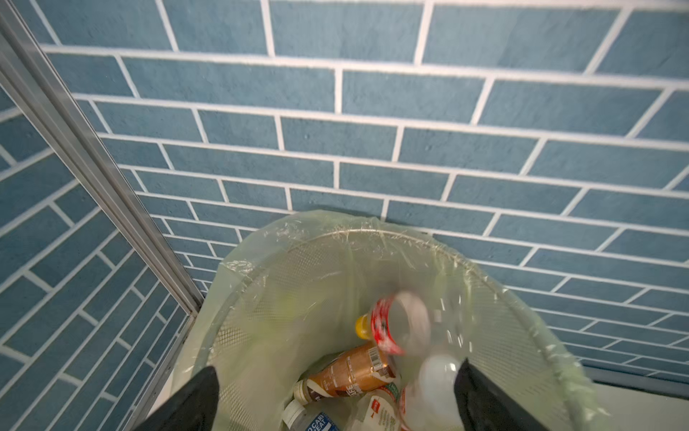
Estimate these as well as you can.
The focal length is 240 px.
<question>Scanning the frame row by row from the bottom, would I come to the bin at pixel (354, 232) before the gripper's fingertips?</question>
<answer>No.</answer>
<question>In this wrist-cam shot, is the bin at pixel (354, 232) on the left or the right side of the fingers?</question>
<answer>Right.</answer>
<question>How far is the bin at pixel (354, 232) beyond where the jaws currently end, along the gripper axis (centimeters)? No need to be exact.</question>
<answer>18 centimeters.</answer>
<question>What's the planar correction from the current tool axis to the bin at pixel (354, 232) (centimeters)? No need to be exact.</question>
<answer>Right by 2 centimeters and down by 3 centimeters.</answer>
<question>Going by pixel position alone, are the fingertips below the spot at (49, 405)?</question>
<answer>No.</answer>
